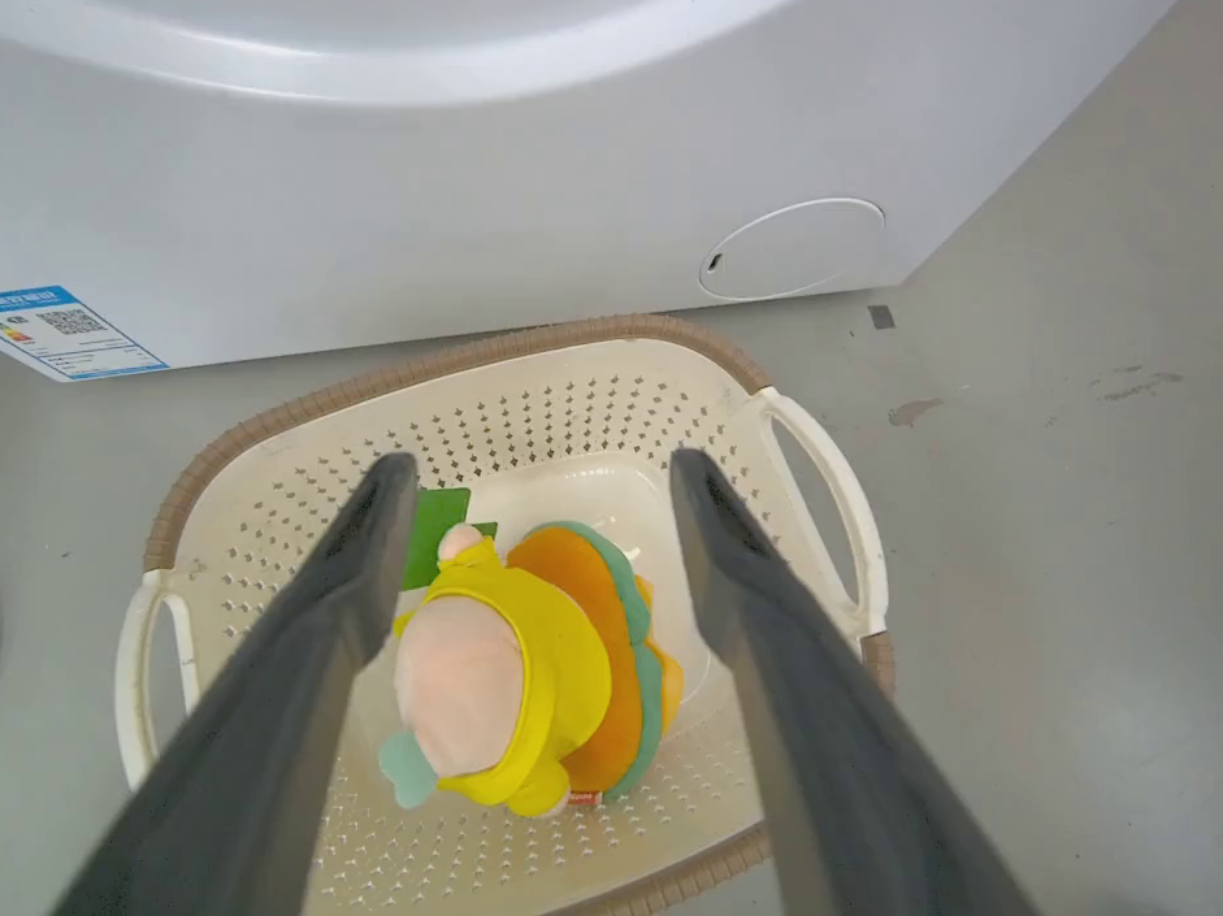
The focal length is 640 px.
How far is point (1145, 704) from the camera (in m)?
0.398
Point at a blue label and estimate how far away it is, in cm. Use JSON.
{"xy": [52, 331], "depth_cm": 37.5}
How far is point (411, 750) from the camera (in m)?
0.254
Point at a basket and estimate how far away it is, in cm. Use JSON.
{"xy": [566, 398], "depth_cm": 36.4}
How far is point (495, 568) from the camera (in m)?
0.316
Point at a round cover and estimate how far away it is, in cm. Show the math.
Position in the image: (793, 247)
Opposite edges: (703, 263), (883, 236)
Span in pixels = √((883 − 703)² + (263 − 236)²) = 182 px
Actual span ≈ 11.5 cm
Depth = focal length × actual span / span in pixels = 640 × 11.5 / 182 = 40.4 cm
